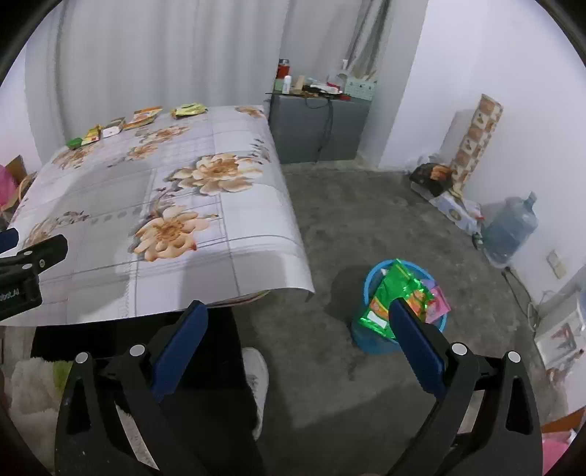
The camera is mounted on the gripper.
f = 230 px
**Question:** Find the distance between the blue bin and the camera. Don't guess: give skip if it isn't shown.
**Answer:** 21.1 in

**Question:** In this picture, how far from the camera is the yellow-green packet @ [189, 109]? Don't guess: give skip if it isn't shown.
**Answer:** 15.1 in

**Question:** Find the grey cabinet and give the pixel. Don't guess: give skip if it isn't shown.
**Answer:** [319, 128]

